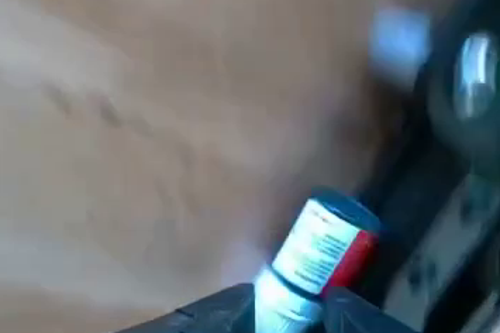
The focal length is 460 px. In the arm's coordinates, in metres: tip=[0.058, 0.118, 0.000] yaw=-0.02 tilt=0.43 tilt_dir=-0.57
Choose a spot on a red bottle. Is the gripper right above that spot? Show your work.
Red bottle: pixel (335, 246)
Spot straight below the gripper: (295, 302)
Offset right in the image ≈ 0.010 m
Offset up in the image ≈ 0.014 m
Image right, in the arm's axes = (cos(yaw), sin(yaw)) = (cos(-0.02), sin(-0.02)) = (1.000, -0.020)
Image up, in the arm's axes = (-sin(yaw), cos(yaw)) = (0.020, 1.000)
Move = offset right * image right + offset up * image up = 0.010 * (1.000, -0.020) + 0.014 * (0.020, 1.000) = (0.010, 0.014) m
Goal = tip + move = (0.058, 0.118) + (0.010, 0.014) = (0.068, 0.132) m
Length of the move = sqrt(0.010^2 + 0.014^2) = 0.017 m
Lined up (within 0.02 m)? 0.017 < 0.02, so yes
